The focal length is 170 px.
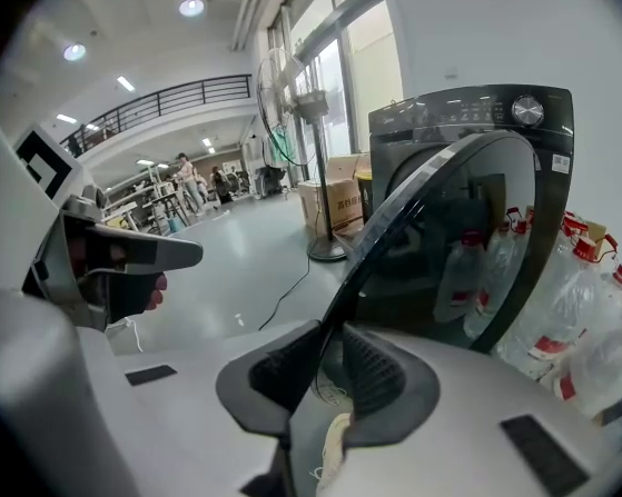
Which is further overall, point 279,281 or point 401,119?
point 279,281

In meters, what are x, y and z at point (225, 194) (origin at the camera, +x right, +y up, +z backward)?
(-2.722, 1.663, -4.914)

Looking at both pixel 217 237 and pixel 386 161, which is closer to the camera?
pixel 386 161

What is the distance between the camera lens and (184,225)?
323.1 cm

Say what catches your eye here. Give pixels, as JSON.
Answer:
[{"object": "door", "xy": [462, 241]}]

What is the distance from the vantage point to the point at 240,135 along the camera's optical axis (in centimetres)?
523.2

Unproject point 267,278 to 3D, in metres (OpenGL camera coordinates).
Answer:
(-0.318, -0.220, -1.222)

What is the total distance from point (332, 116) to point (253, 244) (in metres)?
2.101

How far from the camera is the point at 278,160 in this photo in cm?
320.5

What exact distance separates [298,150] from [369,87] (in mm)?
2039

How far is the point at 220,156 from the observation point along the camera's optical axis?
552.2cm

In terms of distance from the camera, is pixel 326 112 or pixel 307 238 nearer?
pixel 326 112

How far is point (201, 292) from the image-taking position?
1216mm

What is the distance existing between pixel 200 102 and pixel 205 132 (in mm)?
1167

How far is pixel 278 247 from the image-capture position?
1.623 metres

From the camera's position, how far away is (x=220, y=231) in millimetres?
2466

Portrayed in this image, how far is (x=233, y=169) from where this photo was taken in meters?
5.772

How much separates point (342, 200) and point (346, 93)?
1521 millimetres
